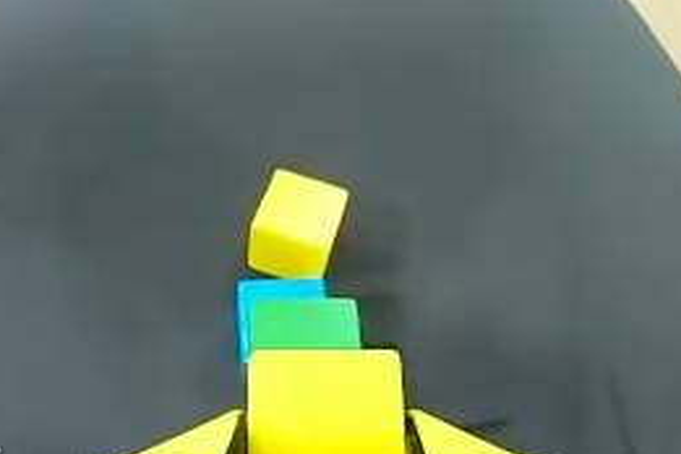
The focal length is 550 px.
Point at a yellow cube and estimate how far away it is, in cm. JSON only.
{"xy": [324, 408], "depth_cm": 10.0}
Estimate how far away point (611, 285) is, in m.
0.250
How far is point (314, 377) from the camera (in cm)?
10.4
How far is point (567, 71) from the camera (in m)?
0.346
